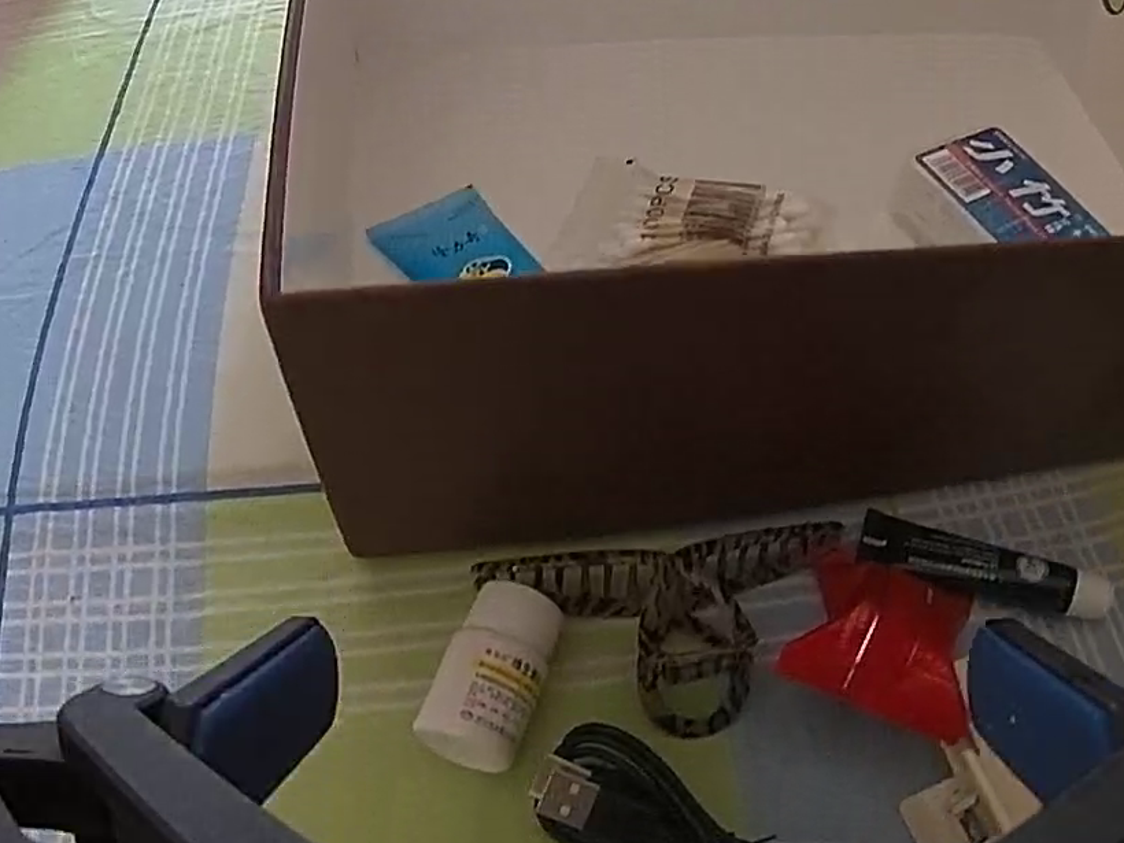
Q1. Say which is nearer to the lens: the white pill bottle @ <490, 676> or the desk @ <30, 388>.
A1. The white pill bottle

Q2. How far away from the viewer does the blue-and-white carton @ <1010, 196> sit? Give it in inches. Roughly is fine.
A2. About 14 inches

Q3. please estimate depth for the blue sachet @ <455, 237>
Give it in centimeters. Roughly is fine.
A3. About 36 centimeters

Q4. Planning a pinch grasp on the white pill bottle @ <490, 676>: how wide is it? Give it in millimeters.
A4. About 27 millimeters

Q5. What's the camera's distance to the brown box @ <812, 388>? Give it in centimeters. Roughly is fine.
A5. About 25 centimeters

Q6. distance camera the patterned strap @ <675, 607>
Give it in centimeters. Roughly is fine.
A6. About 29 centimeters

